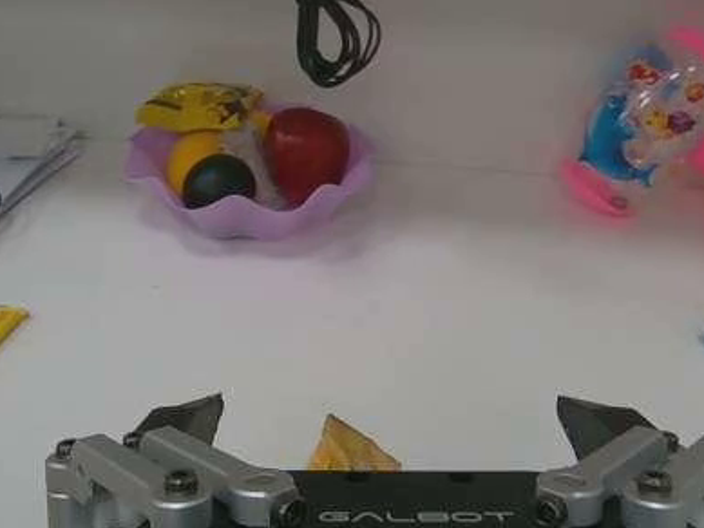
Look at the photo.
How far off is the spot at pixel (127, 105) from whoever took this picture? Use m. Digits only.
0.729

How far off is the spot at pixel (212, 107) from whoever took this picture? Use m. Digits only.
0.622

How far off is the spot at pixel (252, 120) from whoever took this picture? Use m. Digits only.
0.645

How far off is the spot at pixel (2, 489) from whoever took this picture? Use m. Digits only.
0.380

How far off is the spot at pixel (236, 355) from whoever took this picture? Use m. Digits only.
0.479

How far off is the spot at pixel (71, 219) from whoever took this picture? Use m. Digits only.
0.609

